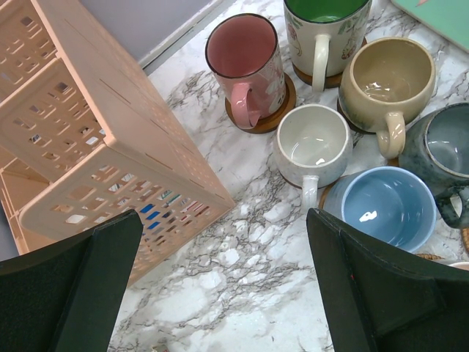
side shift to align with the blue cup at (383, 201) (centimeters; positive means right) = +19.3
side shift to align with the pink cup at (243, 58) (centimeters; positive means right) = +1.8
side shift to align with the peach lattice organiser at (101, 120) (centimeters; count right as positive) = -7.2
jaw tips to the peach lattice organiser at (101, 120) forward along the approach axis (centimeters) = 5.3
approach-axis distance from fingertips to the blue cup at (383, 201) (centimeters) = 12.7
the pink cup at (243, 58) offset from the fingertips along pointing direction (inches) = 11.0
